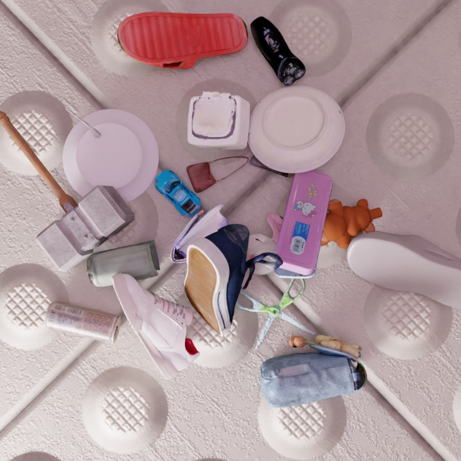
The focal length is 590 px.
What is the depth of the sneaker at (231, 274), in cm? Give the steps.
Opposite edges: (276, 254), (211, 327)
True size across the line of sight ≈ 16.9 cm
Apparent size = √((276 − 211)² + (327 − 254)²) = 98 px
Depth = focal length × true size ÷ apparent size = 590 × 16.9 ÷ 98 = 101.7 cm
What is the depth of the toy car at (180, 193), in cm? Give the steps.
Opposite edges: (158, 173), (197, 213)
True size across the line of sight ≈ 10.7 cm
Apparent size = √((197 − 158)² + (213 − 173)²) = 56 px
Depth = focal length × true size ÷ apparent size = 590 × 10.7 ÷ 56 = 112.7 cm
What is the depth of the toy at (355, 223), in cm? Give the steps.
Opposite edges: (325, 216), (382, 216)
True size across the line of sight ≈ 10.6 cm
Apparent size = 382 − 325 = 57 px
Depth = focal length × true size ÷ apparent size = 590 × 10.6 ÷ 57 = 109.7 cm
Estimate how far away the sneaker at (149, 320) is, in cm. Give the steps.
Opposite edges: (121, 273), (185, 369)
True size across the line of sight ≈ 20.9 cm
Apparent size = √((185 − 121)² + (369 − 273)²) = 115 px
Depth = focal length × true size ÷ apparent size = 590 × 20.9 ÷ 115 = 107.2 cm
